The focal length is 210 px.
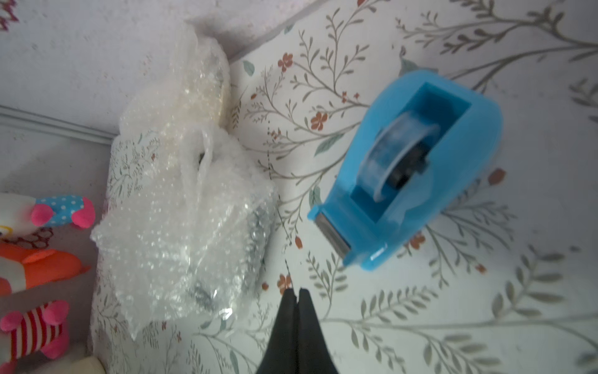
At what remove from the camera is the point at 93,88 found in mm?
387

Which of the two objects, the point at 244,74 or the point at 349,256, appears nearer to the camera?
the point at 349,256

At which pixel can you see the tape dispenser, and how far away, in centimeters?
[415, 167], 9.6 centimeters

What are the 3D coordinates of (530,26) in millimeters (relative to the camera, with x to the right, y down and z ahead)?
(119, -75, 106)

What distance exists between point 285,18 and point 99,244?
30.0 cm

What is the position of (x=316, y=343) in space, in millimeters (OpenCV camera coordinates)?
(6, 46, 65)

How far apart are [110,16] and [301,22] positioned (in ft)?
0.784

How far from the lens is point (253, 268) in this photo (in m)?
0.176

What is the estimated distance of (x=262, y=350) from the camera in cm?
18.7

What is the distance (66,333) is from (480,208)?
0.788m

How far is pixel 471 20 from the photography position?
4.76 inches

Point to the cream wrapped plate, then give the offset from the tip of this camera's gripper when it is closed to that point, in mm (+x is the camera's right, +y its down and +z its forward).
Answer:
(196,88), offset (-108, -146, 129)

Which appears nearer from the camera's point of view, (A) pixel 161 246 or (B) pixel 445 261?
(B) pixel 445 261

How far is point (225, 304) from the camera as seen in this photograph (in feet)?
0.578

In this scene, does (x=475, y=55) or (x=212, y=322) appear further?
(x=212, y=322)

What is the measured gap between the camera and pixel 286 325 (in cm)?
7.2

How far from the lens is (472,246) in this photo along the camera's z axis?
111mm

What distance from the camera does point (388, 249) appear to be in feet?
0.375

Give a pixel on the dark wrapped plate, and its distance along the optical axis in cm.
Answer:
(200, 226), 16.2 cm

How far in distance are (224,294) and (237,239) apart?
0.045 meters
